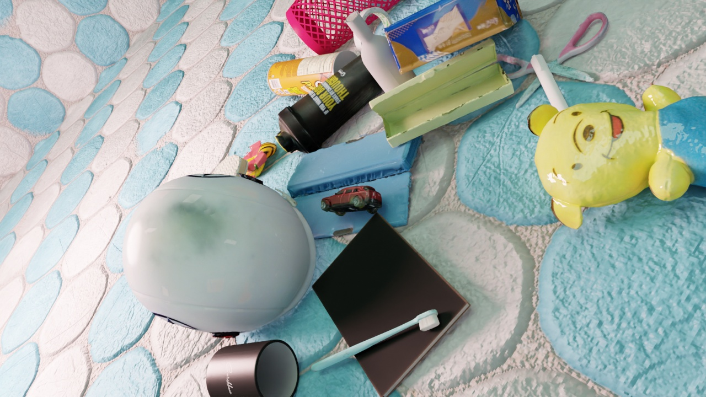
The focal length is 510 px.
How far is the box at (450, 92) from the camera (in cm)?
72.0
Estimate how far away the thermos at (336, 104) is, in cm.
89.9
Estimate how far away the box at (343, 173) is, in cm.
78.0
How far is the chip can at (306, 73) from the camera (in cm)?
102.0
